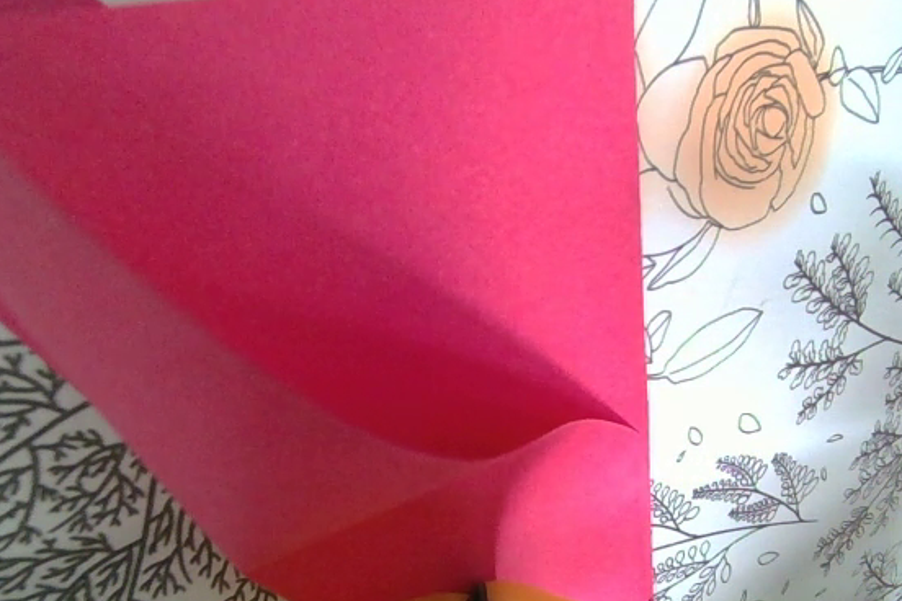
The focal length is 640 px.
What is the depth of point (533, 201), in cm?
7.3
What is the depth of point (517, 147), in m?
0.070
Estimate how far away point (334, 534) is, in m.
0.075
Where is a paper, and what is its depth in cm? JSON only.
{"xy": [308, 227], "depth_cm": 6.2}
